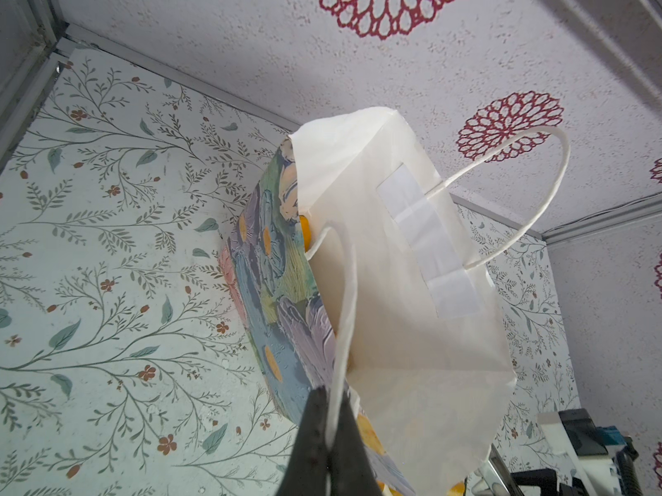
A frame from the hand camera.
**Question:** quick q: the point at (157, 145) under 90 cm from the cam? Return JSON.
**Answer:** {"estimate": true}

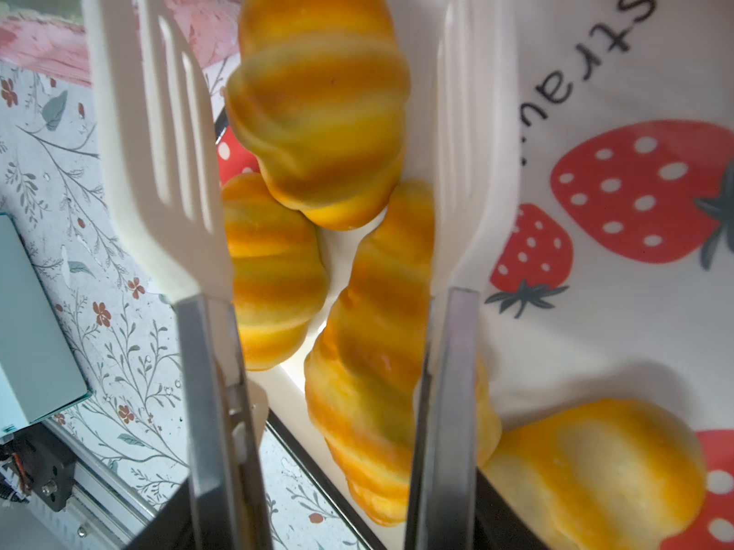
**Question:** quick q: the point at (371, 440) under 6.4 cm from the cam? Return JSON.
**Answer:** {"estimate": false}

